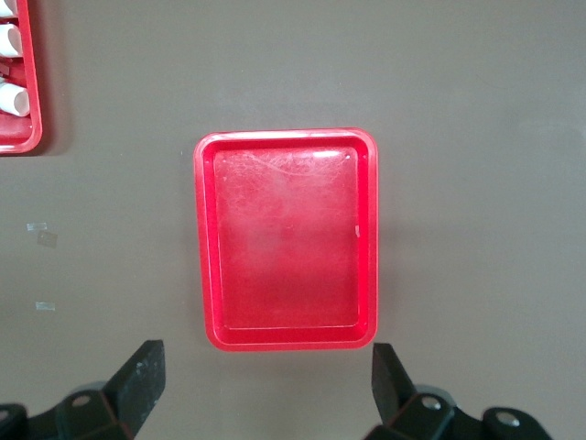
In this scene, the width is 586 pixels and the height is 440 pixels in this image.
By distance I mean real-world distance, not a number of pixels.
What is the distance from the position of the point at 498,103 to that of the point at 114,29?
57.6 centimetres

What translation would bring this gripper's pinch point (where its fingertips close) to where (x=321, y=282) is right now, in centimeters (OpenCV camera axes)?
(5.3, 3.7, 39.8)

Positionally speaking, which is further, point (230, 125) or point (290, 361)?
point (290, 361)

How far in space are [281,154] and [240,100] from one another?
3.95 inches

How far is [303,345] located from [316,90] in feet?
1.27

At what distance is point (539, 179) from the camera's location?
21.07 inches

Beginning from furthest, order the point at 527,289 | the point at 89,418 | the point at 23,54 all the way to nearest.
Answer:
the point at 527,289 → the point at 23,54 → the point at 89,418

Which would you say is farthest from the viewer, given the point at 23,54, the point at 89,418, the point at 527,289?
the point at 527,289

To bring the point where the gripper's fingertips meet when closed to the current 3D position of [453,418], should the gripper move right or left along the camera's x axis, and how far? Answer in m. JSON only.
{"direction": "right", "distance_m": 0.056}

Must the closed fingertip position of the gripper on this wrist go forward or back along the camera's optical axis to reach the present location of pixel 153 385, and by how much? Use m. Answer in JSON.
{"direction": "back", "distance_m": 0.025}

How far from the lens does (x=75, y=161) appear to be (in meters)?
0.54

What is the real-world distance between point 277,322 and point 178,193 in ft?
0.84

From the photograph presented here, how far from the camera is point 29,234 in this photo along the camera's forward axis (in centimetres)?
55.9

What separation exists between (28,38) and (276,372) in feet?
2.03

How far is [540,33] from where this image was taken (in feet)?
1.66

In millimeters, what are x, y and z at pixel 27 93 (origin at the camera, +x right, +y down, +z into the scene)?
(-385, -183, 503)

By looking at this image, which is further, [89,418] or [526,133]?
[526,133]

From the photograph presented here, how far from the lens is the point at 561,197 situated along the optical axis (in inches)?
21.22

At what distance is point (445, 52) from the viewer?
0.51 metres

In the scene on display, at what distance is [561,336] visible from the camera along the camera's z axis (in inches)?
22.45

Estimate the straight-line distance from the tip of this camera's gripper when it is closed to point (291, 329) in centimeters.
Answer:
42.3

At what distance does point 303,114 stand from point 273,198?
5.27 inches

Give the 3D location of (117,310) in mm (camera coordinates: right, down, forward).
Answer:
(-290, 145, 574)

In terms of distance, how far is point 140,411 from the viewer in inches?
5.01

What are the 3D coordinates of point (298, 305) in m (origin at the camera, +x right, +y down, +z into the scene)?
(0.004, 0.135, 0.568)

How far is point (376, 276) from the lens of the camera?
1.778 feet

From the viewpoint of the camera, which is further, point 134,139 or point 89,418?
point 134,139
